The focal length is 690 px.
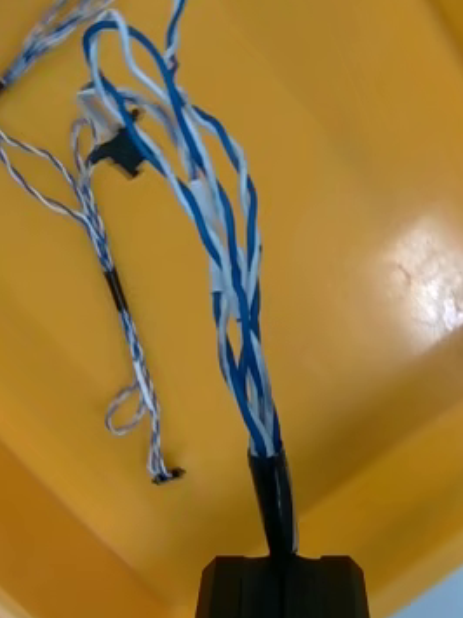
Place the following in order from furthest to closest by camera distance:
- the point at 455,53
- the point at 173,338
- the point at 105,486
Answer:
the point at 105,486 → the point at 173,338 → the point at 455,53

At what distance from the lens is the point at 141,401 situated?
31.9 cm

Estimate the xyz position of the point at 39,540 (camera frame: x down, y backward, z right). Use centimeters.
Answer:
(9.8, -31.0, -8.2)

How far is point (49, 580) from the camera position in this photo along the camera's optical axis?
0.301 m

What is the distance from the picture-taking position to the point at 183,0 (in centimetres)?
25.8

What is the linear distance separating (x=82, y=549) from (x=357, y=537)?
0.412 feet

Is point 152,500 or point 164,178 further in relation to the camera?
point 152,500

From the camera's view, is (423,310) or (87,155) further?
(423,310)

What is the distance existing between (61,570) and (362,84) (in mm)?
244

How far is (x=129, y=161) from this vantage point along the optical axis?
11.07 inches

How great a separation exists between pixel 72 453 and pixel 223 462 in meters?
0.070

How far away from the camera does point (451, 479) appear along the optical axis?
308mm

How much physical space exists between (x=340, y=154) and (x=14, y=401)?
179 mm

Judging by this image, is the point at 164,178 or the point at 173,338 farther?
the point at 173,338

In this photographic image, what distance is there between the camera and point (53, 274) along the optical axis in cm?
29.6

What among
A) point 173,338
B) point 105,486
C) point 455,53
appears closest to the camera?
point 455,53

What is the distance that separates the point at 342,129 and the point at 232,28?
62mm

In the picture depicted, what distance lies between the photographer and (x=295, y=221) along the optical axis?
297 mm

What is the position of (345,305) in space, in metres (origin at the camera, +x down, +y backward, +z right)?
(-0.002, -0.313, 0.052)

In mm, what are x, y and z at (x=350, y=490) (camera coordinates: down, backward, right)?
(89, -344, 59)

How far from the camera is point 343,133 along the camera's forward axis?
0.285 m

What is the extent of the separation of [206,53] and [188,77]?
12mm

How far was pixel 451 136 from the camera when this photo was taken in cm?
29.0
